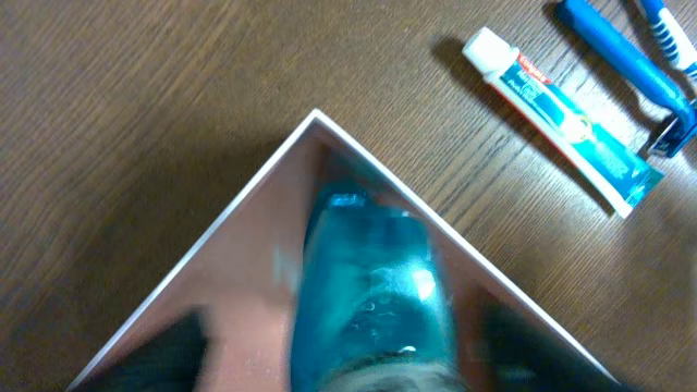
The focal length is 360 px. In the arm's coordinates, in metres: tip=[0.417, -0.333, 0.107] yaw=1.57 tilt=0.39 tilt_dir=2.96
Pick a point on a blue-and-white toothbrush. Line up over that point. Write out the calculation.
Blue-and-white toothbrush: pixel (667, 31)
Going straight down, the gripper lands at: (334, 239)
Offset right in the image ≈ 0.192 m
Offset up in the image ≈ 0.123 m
Image right, in the arm's axes = (cos(yaw), sin(yaw)) = (cos(1.57), sin(1.57)) = (0.001, 1.000)
Image up, in the arm's axes = (-sin(yaw), cos(yaw)) = (-1.000, 0.001)
Move = offset right × image right + offset up × image up = 0.192 × (0.001, 1.000) + 0.123 × (-1.000, 0.001) = (-0.123, 0.192) m
New position = tip + move = (0.417, -0.333) + (-0.123, 0.192) = (0.294, -0.141) m
Length of the move = √((-0.123)² + 0.192²) = 0.228 m
Lined up to begin with (within 0.02 m)? 0.228 ≥ 0.02, so no
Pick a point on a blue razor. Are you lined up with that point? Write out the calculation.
Blue razor: pixel (579, 15)
Going straight down, the gripper lands at: (334, 239)
Offset right in the image ≈ 0.138 m
Offset up in the image ≈ 0.129 m
Image right, in the arm's axes = (cos(yaw), sin(yaw)) = (cos(1.57), sin(1.57)) = (0.001, 1.000)
Image up, in the arm's axes = (-sin(yaw), cos(yaw)) = (-1.000, 0.001)
Move = offset right × image right + offset up × image up = 0.138 × (0.001, 1.000) + 0.129 × (-1.000, 0.001) = (-0.129, 0.138) m
New position = tip + move = (0.417, -0.333) + (-0.129, 0.138) = (0.288, -0.195) m
Length of the move = √((-0.129)² + 0.138²) = 0.189 m
Lined up (within 0.02 m)? 0.189 ≥ 0.02, so no
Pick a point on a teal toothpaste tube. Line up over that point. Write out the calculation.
Teal toothpaste tube: pixel (615, 170)
Going straight down, the gripper lands at: (334, 239)
Offset right in the image ≈ 0.166 m
Offset up in the image ≈ 0.042 m
Image right, in the arm's axes = (cos(yaw), sin(yaw)) = (cos(1.57), sin(1.57)) = (0.001, 1.000)
Image up, in the arm's axes = (-sin(yaw), cos(yaw)) = (-1.000, 0.001)
Move = offset right × image right + offset up × image up = 0.166 × (0.001, 1.000) + 0.042 × (-1.000, 0.001) = (-0.042, 0.166) m
New position = tip + move = (0.417, -0.333) + (-0.042, 0.166) = (0.375, -0.167) m
Length of the move = √((-0.042)² + 0.166²) = 0.171 m
Lined up to begin with (within 0.02 m)? 0.171 ≥ 0.02, so no
